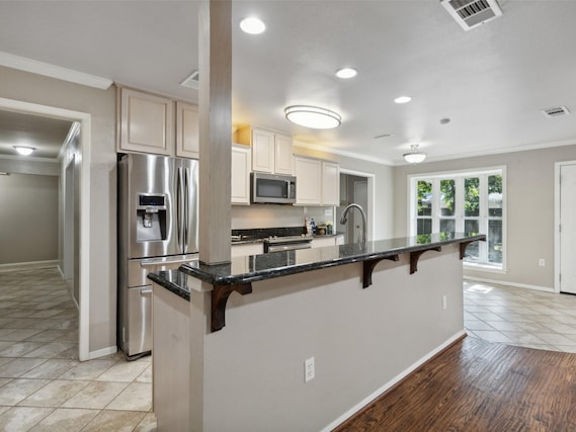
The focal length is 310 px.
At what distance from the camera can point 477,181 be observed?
19.0ft

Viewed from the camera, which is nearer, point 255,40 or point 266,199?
point 255,40

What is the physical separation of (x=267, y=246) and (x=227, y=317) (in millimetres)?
2652

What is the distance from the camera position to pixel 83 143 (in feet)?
8.73

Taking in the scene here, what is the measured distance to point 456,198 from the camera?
19.9 feet

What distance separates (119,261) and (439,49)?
311cm

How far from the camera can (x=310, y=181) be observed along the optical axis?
4.69m

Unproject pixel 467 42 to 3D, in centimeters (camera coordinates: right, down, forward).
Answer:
(121, -116, 205)

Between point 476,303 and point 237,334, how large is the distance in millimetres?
4155

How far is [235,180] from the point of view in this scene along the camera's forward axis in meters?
3.76

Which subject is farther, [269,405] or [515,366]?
[515,366]

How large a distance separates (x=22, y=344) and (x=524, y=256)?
22.5 feet

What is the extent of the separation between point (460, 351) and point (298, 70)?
277 centimetres

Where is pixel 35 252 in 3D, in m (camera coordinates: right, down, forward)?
(-5.64, 0.82, 6.95)

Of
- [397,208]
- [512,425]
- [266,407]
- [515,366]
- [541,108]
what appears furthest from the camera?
[397,208]

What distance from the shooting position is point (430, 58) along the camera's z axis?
88.8 inches

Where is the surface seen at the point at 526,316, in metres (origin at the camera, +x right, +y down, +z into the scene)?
(2.92, 1.22, 3.71)

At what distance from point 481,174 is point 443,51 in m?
4.37

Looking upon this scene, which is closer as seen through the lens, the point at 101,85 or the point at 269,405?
the point at 269,405

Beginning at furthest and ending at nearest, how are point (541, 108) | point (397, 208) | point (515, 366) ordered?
point (397, 208), point (541, 108), point (515, 366)

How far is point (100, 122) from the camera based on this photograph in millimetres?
2720

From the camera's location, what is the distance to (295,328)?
152cm

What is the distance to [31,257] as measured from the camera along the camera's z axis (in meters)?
6.91
